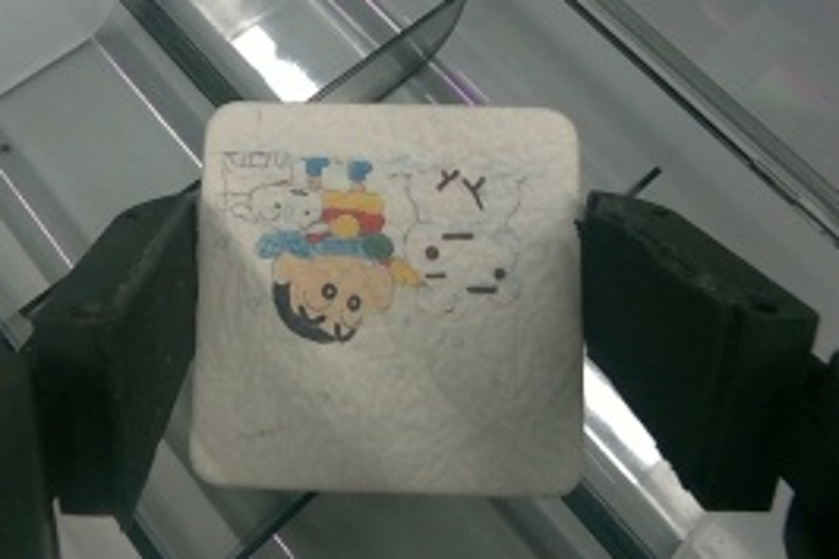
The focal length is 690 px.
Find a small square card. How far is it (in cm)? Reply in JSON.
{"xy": [389, 367], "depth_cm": 9.3}
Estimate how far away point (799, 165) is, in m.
0.12
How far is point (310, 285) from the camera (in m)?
0.10
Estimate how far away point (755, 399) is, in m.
0.07
